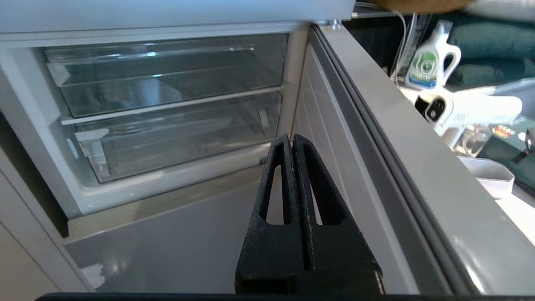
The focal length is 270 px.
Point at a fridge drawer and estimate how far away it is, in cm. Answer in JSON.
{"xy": [114, 77], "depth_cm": 49.5}
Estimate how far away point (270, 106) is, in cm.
72.7
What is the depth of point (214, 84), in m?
0.609
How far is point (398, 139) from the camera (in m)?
0.234
